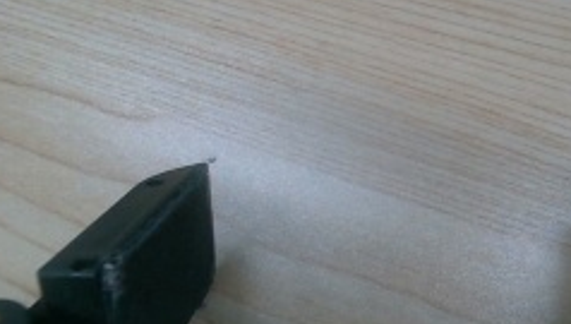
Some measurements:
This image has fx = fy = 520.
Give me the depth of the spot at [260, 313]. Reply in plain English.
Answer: About 10.0 centimeters from the camera.
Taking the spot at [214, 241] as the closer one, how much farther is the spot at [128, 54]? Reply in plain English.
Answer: Depth difference is 2.9 centimeters.
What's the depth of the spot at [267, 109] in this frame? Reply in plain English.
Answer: That's 12.3 centimeters.
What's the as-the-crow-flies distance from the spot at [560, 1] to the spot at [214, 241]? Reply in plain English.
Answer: About 10.6 centimeters.
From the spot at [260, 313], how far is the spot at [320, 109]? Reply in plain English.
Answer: Approximately 4.8 centimeters.
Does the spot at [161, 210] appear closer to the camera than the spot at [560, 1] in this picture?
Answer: Yes.
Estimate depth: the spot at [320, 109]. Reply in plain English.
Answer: The spot at [320, 109] sits about 12.1 centimeters away.
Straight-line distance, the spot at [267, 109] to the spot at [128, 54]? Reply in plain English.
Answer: It comes to 4.0 centimeters.
